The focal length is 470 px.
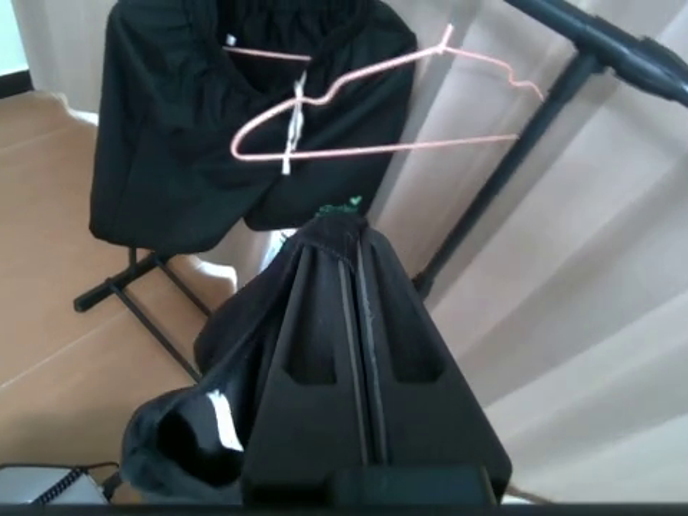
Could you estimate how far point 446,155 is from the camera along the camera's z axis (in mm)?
771

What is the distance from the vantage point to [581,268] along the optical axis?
30.89 inches

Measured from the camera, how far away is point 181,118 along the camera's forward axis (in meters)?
0.615

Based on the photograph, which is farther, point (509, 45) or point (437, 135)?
point (437, 135)

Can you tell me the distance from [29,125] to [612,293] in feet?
6.427

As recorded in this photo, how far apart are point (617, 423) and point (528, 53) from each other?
2.108 ft

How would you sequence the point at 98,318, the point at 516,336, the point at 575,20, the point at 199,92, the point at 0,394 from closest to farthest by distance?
the point at 575,20, the point at 199,92, the point at 516,336, the point at 0,394, the point at 98,318

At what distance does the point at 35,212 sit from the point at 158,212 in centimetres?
98.1

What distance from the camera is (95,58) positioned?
145.5 centimetres

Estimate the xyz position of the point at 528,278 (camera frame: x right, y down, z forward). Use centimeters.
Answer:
(33.1, 3.7, 85.9)

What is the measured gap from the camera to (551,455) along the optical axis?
97.5 cm

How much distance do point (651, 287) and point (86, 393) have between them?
128.4 centimetres

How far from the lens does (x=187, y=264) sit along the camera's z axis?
60.39 inches

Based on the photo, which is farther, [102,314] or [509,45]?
[102,314]

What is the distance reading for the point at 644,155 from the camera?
0.624 metres

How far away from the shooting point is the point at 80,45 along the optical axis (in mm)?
1460

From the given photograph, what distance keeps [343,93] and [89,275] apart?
1111 mm

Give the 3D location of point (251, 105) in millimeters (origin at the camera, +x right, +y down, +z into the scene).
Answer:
(-128, -211, 631)

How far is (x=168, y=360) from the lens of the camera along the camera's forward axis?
1324 mm

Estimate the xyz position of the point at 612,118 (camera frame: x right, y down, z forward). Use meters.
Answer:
(0.329, -0.172, 0.587)

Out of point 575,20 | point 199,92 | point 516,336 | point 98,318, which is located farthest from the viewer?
point 98,318

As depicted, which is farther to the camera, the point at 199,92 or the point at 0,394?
the point at 0,394

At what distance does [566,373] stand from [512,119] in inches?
17.94
